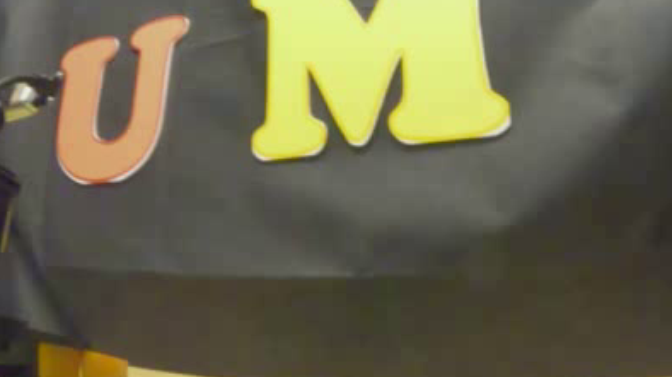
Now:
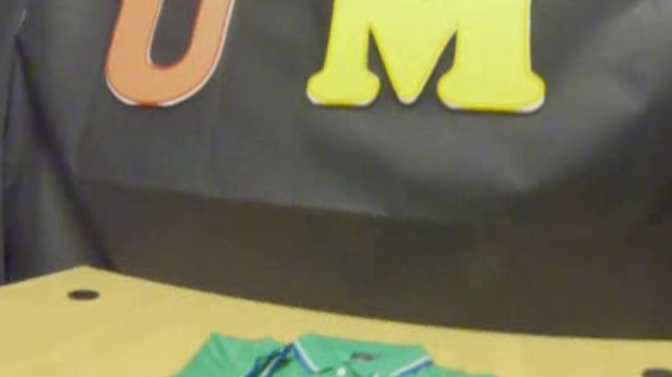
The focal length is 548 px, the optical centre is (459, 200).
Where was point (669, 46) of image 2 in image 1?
[643, 36]
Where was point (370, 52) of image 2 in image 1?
[313, 94]
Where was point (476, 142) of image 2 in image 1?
[441, 179]
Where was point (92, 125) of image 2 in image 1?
[50, 210]
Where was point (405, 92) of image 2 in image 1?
[355, 134]
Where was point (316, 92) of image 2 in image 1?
[262, 148]
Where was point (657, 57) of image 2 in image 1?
[632, 49]
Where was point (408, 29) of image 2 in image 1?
[349, 63]
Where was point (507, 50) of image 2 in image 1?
[460, 69]
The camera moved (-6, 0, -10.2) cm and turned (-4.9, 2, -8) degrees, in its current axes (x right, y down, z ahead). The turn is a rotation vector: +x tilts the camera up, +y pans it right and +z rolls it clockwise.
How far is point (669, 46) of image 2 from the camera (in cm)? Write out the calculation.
In image 1: (643, 36)
Lens distortion: too large to triangulate
Estimated depth ≈ 67.0 cm
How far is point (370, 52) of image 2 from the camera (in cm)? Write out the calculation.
In image 1: (313, 94)
Lens distortion: too large to triangulate
Estimated depth ≈ 77.3 cm
